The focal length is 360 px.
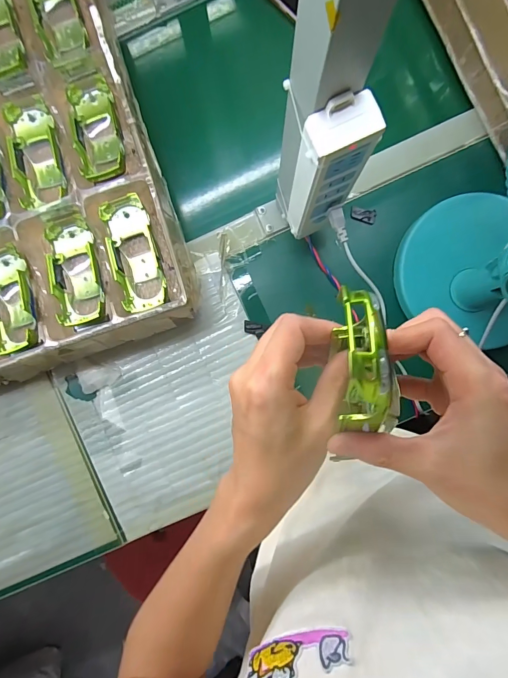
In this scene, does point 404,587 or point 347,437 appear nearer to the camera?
point 347,437

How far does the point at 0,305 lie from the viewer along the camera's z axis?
0.44 meters

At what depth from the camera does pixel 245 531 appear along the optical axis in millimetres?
203

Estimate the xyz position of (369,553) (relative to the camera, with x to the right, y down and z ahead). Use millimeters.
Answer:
(77, 144, 241)

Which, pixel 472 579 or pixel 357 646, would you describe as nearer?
pixel 357 646

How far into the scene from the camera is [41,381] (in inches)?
19.55

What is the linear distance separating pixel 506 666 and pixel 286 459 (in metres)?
0.13

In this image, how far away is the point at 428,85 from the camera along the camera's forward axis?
0.57 metres

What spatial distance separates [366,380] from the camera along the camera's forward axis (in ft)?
0.46

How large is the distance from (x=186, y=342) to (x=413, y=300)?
303 millimetres

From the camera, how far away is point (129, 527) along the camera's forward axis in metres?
0.49

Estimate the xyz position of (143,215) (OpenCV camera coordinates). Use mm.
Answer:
(-131, -146, 435)

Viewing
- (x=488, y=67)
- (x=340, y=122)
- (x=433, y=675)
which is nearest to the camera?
(x=433, y=675)

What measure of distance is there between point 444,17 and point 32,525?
0.87 metres

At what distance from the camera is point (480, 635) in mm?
171

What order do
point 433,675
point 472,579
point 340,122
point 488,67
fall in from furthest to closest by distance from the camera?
point 488,67
point 340,122
point 472,579
point 433,675

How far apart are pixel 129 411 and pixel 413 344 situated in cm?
40.7

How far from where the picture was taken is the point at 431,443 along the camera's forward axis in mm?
177

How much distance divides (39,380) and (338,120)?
0.48 metres

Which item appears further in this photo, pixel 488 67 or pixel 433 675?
pixel 488 67

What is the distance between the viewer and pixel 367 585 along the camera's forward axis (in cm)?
21.2

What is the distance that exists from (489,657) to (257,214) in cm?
47.2

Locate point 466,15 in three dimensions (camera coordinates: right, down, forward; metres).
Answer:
(0.253, -0.383, 0.451)
